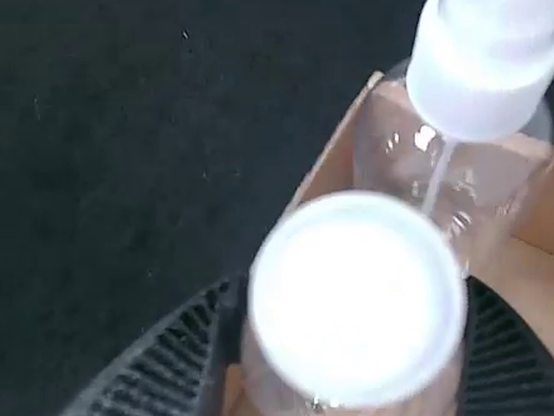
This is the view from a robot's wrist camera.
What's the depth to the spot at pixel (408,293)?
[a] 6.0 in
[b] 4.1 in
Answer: b
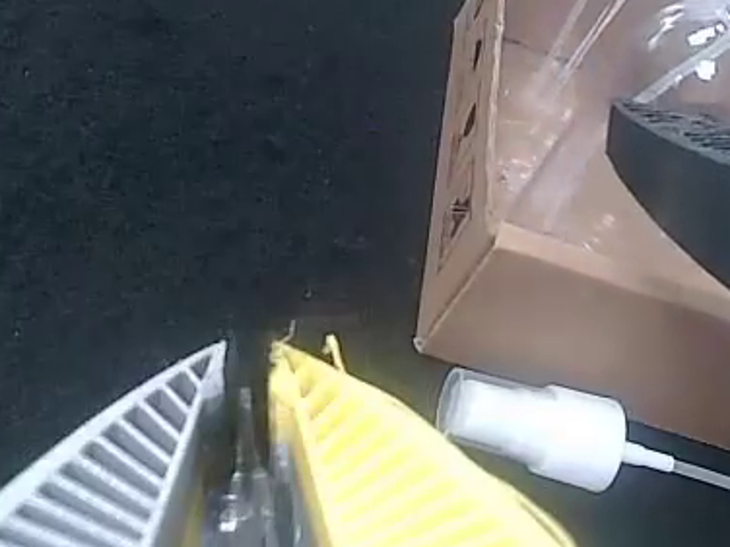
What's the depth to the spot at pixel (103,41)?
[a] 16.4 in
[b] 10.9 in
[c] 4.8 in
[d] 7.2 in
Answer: b
